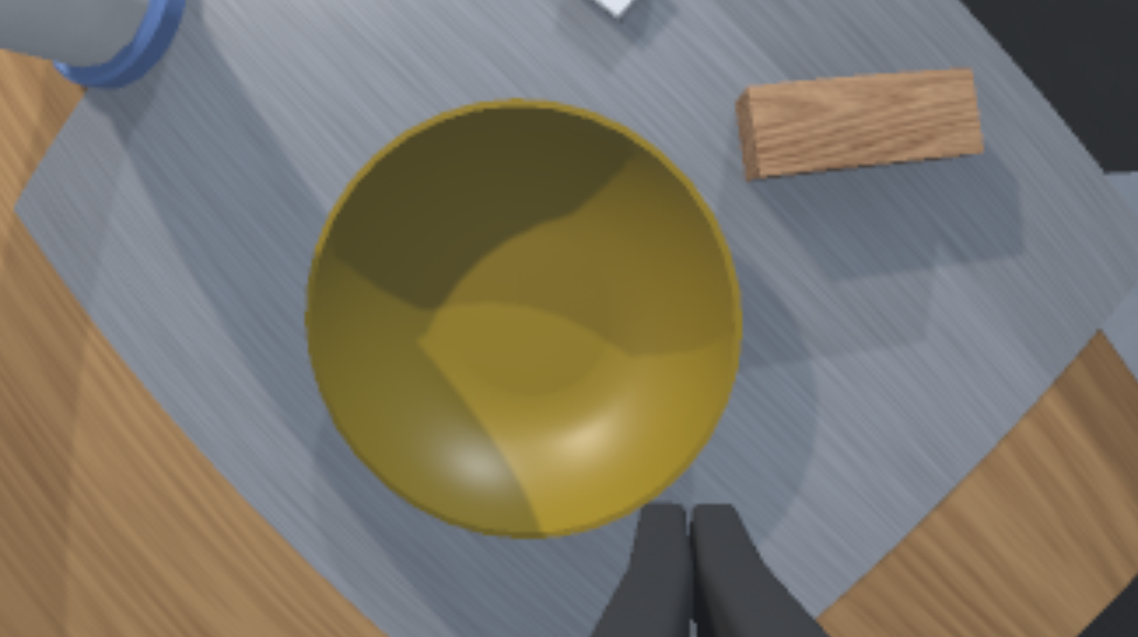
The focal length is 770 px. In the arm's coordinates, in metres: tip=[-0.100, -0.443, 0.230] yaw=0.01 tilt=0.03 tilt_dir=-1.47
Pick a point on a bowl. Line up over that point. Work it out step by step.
Bowl: pixel (523, 320)
Going straight down, the gripper lands at: (665, 382)
Offset right in the picture ≈ -0.063 m
Offset up in the picture ≈ 0.025 m
Picture right, in the arm's axes = (cos(yaw), sin(yaw)) = (cos(0.01), sin(0.01)) = (1.000, 0.010)
Picture up, in the arm's axes = (-sin(yaw), cos(yaw)) = (-0.010, 1.000)
Move = offset right × picture right + offset up × picture up = -0.063 × (1.000, 0.010) + 0.025 × (-0.010, 1.000) = (-0.063, 0.024) m
Target = tip + move = (-0.100, -0.443) + (-0.063, 0.024) = (-0.163, -0.419) m
Length of the move = √((-0.063)² + 0.024²) = 0.067 m
Lined up already (within 0.02 m)? 0.067 ≥ 0.02, so no
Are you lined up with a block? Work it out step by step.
Block: pixel (856, 124)
Going straight down, the gripper lands at: (665, 382)
Offset right in the picture ≈ 0.072 m
Offset up in the picture ≈ 0.108 m
Picture right, in the arm's axes = (cos(yaw), sin(yaw)) = (cos(0.01), sin(0.01)) = (1.000, 0.010)
Picture up, in the arm's axes = (-sin(yaw), cos(yaw)) = (-0.010, 1.000)
Move = offset right × picture right + offset up × picture up = 0.072 × (1.000, 0.010) + 0.108 × (-0.010, 1.000) = (0.071, 0.109) m
Target = tip + move = (-0.100, -0.443) + (0.071, 0.109) = (-0.029, -0.334) m
Length of the move = √(0.071² + 0.109²) = 0.130 m
Lined up (within 0.02 m)? 0.130 ≥ 0.02, so no
